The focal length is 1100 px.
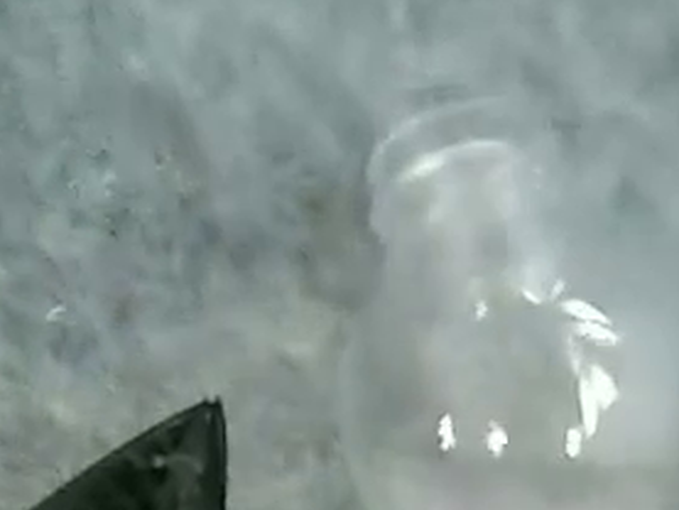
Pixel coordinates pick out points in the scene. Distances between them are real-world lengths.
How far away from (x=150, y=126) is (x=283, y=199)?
0.061 feet

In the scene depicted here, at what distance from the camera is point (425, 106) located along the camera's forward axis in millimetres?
133

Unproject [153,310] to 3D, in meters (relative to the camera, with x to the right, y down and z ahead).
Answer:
(-0.025, 0.007, 0.147)

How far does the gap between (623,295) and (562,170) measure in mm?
19

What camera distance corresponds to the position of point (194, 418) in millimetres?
131

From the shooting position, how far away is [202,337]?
0.15 m

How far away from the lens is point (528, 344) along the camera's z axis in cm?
14.1

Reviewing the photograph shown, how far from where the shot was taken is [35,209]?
0.464 feet

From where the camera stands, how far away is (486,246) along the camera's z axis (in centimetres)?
14.1

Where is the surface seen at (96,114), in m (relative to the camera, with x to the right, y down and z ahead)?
(-0.030, -0.017, 0.135)

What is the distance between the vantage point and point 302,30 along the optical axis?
0.13 m

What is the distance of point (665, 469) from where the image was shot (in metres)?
0.15

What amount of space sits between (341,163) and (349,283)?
0.02 metres

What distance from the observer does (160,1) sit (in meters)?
0.13

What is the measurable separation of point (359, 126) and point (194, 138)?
2.0 cm

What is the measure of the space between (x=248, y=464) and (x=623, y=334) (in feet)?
0.18

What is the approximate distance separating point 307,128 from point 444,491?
0.06 m

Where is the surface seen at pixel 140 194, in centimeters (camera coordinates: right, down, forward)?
(-2.5, -0.8, 14.0)
